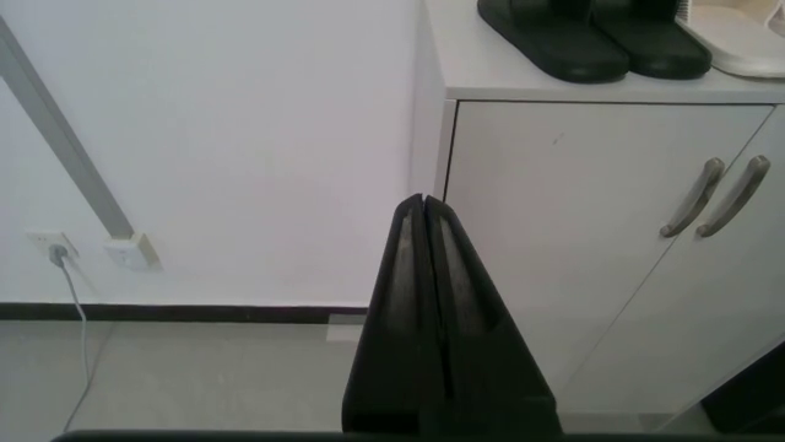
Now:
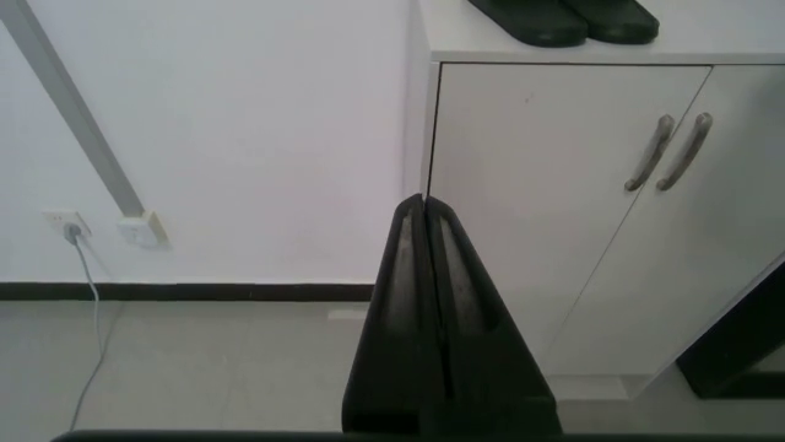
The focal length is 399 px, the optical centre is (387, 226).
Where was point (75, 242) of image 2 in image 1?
[61, 264]
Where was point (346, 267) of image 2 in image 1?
[347, 290]
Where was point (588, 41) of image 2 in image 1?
[628, 75]
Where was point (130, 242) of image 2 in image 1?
[119, 264]
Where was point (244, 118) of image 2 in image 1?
[238, 139]
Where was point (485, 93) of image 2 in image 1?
[507, 135]
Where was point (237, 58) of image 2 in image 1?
[229, 76]
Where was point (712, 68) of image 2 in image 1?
[774, 107]
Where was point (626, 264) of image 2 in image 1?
[654, 309]
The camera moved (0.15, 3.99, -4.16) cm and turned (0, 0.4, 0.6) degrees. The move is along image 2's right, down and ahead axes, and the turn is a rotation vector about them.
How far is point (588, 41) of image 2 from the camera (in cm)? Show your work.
In image 1: (628, 75)
Lens distortion: small
With the camera's turn undone = (628, 75) rotated by (0, -0.4, -0.6) degrees = (623, 73)
Disparity in x = 623 - 588 = 35 px
Pixels from centre = 623 - 387 = 236 px
Depth = (focal length * move right - pixels from centre * move ahead) / disparity = (399 * 0.15 - 236 * (-4.16)) / 35 = (59.85 - (-981.76)) / 35 = 1041.61 / 35 = 29.8 cm
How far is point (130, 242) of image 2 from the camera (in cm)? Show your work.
In image 1: (119, 264)
Lens distortion: small
With the camera's turn undone = (119, 264) rotated by (0, -0.4, -0.6) degrees = (115, 267)
Disparity in y = 267 - 242 = 25 px
Pixels from centre = 267 - 226 = 41 px
Depth = (focal length * move down - pixels from centre * move ahead) / disparity = (399 * 3.99 - 41 * (-4.16)) / 25 = (1592.01 - (-170.56)) / 25 = 1762.57 / 25 = 70.5 cm
